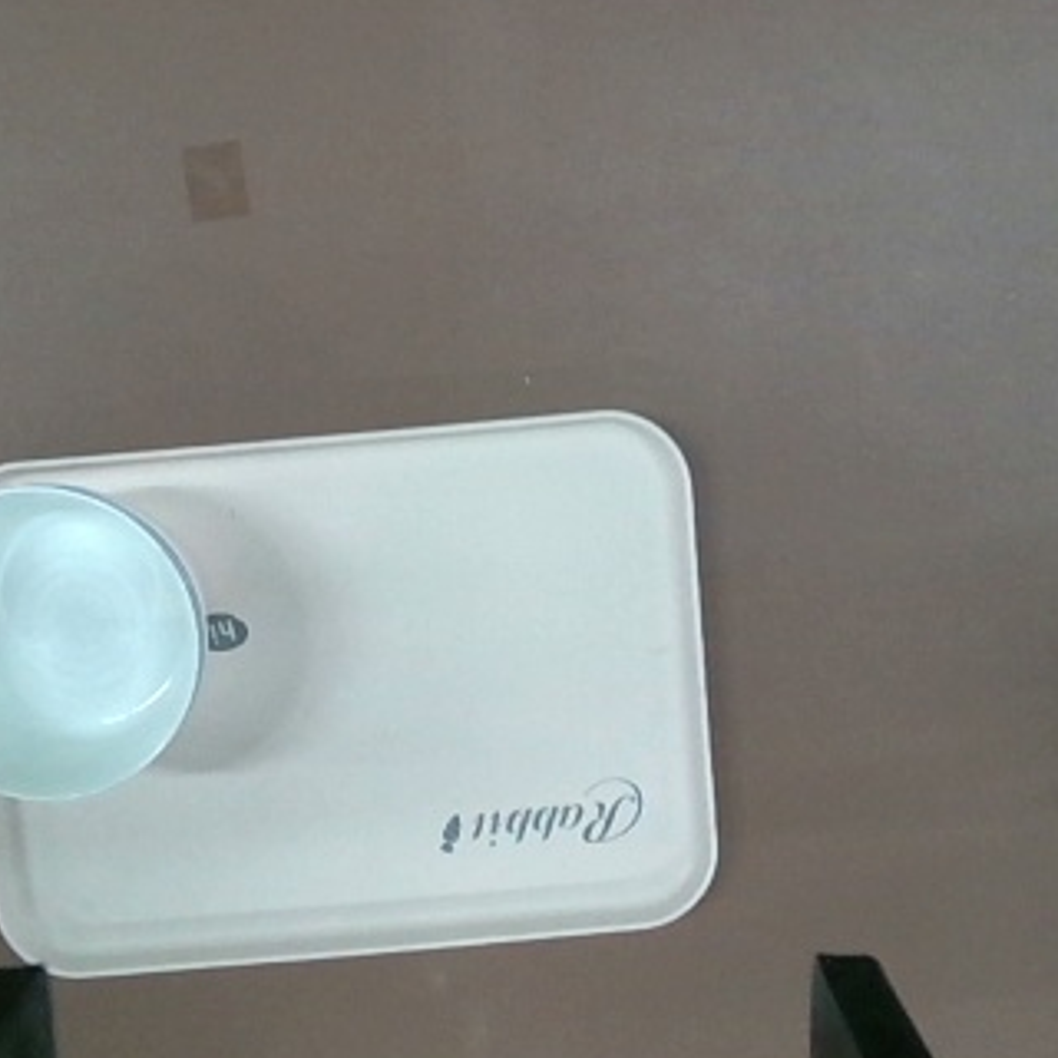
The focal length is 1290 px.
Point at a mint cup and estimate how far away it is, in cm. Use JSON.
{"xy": [41, 633], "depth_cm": 52.1}
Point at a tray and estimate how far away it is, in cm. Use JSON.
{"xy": [438, 748], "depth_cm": 54.3}
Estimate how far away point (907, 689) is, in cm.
54.4
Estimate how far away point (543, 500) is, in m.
0.532
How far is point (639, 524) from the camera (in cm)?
53.3
